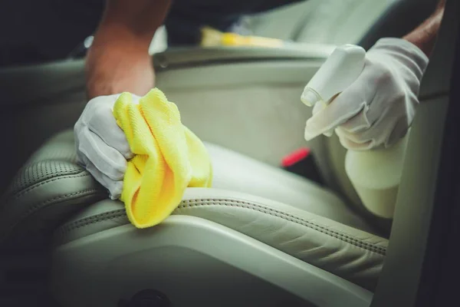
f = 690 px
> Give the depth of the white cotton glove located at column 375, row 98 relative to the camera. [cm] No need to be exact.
91 cm
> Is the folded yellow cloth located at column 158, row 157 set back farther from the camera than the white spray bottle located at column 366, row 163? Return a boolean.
False
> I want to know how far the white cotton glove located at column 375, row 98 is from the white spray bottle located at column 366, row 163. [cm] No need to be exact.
14 cm
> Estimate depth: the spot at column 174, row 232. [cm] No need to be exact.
83 cm
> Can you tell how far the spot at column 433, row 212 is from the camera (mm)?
747 mm
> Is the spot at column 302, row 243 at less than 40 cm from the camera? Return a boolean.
False
